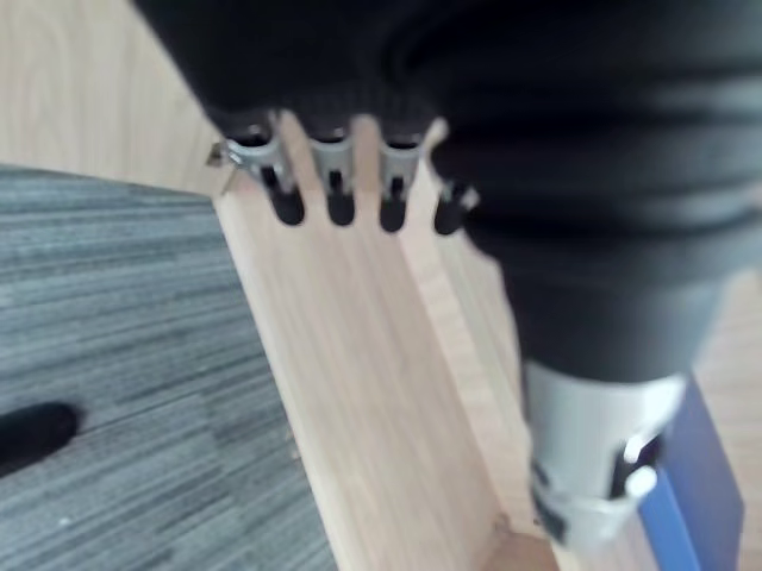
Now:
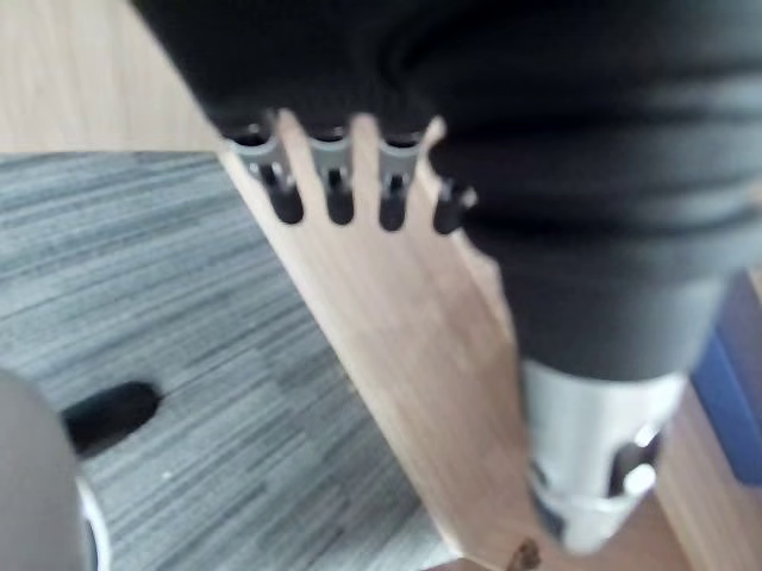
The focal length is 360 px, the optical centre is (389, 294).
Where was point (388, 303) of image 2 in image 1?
[350, 368]
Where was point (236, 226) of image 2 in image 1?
[213, 267]
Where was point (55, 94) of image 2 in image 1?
[58, 120]
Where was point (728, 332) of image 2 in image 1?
[675, 456]
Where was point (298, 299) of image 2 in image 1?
[258, 349]
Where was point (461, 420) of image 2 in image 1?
[407, 509]
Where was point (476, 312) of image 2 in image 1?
[442, 391]
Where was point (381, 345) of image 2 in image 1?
[334, 411]
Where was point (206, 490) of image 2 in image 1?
[103, 548]
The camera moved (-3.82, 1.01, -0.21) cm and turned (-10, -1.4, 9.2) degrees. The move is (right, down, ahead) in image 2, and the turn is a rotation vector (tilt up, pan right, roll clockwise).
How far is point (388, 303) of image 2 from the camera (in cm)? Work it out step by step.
In image 1: (350, 368)
Lens distortion: small
Without the rotation = (350, 368) rotated by (10, 1.4, -9.2) degrees = (367, 309)
Shift in x = 367 - 388 = -21 px
Pixels from centre = 367 - 389 = -22 px
Depth = (focal length × move right - pixels from centre × move ahead) / shift = (360 × (-3.82) - (-22) × (-0.21)) / (-21) = (-1375.2 - 4.62) / (-21) = -1379.82 / (-21) = 65.7 cm
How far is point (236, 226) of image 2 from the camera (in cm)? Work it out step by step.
In image 1: (213, 267)
Lens distortion: small
Without the rotation = (213, 267) rotated by (10, 1.4, -9.2) degrees = (213, 232)
Shift in x = 213 - 236 = -23 px
Pixels from centre = 213 - 389 = -176 px
Depth = (focal length × move right - pixels from centre × move ahead) / shift = (360 × (-3.82) - (-176) × (-0.21)) / (-23) = (-1375.2 - 36.96) / (-23) = -1412.16 / (-23) = 61.4 cm
